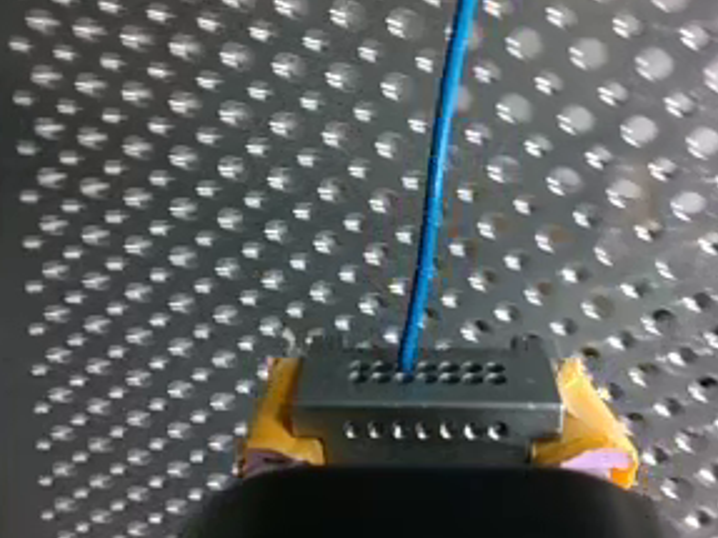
What's the depth to the connector at (429,396)? Roughly is fine. Say it as you would aloud. Answer: Eleven centimetres
At what distance from the camera does point (519,28) appear? Roughly is fine. Say it as you would aloud. Answer: Twenty-four centimetres
Measure the connector at (429,396) to point (519,28), straight line. Roughly is fine. Say it as you would aloud. Answer: Sixteen centimetres
I need to know which is nearer the camera, point (1,11) or point (609,141). Answer: Point (609,141)
Which is further off, point (486,476) or point (73,48)? Answer: Point (73,48)
Which of point (51,436) and point (569,339) is at the greater distance from the camera? Answer: Point (51,436)
How long would a straight line from point (569,339) to point (1,11) be? Roughly is fine. Say it as you would aloud. Answer: Twenty-five centimetres
